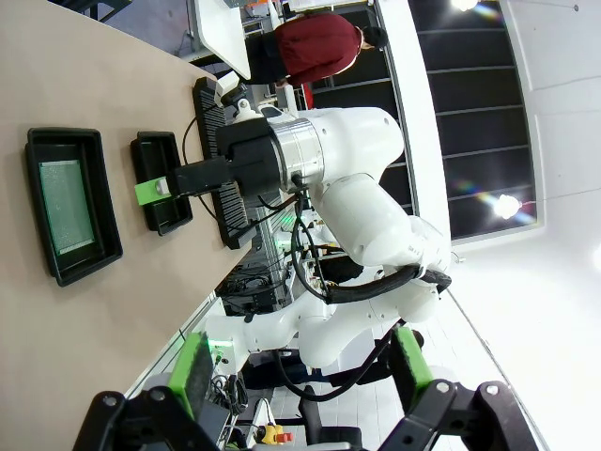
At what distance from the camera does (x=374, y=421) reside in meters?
2.49

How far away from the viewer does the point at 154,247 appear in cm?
64.9

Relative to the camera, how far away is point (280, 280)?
6.690 ft

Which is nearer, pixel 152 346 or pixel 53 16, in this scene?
pixel 53 16

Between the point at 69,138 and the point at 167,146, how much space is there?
30.1 centimetres

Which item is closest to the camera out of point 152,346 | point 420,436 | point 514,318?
point 420,436

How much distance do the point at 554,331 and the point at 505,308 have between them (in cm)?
72.7

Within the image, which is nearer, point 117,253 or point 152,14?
point 117,253

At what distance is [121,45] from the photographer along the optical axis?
22.62 inches

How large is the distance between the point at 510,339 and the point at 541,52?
406.2 cm

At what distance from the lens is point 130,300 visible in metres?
0.53

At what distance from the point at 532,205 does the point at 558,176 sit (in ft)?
2.89

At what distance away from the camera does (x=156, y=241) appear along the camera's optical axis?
2.170 ft

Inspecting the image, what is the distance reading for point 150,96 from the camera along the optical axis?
2.258 ft

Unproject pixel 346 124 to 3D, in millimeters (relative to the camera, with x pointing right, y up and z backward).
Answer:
(66, 133, -401)

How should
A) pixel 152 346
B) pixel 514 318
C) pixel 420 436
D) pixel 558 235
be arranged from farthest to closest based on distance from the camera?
pixel 558 235 → pixel 514 318 → pixel 152 346 → pixel 420 436

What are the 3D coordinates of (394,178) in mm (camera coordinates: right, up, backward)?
(1519, 821, -4915)

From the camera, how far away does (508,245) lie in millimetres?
4582

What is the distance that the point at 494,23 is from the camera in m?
4.01

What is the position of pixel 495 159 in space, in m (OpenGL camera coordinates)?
(3.169, 1.155, -4.629)

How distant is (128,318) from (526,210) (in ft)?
19.63

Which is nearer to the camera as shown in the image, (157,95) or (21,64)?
(21,64)

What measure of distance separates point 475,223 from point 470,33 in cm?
304.3
